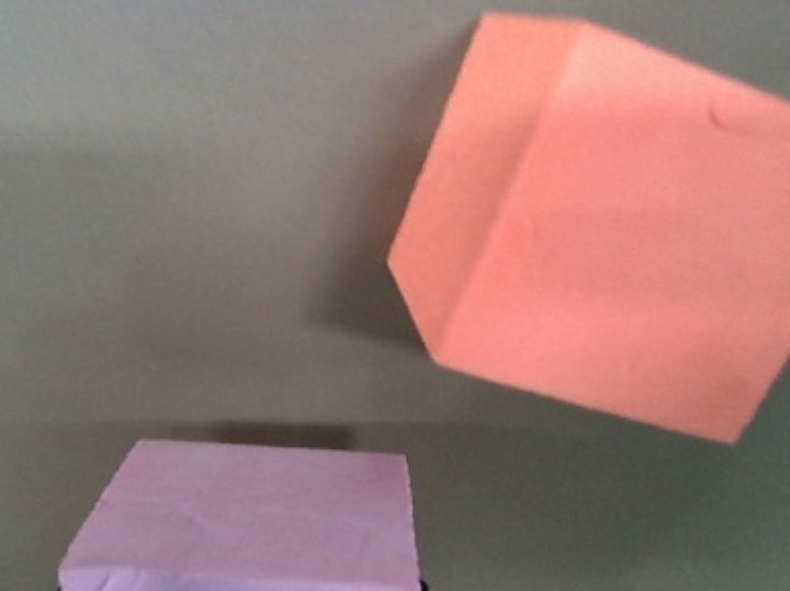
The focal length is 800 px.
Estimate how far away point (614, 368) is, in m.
0.140
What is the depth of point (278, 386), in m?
0.204
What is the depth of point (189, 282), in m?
0.191
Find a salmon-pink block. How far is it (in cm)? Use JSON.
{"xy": [628, 230], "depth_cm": 13.0}
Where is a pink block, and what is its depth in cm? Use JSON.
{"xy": [241, 587], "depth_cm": 12.8}
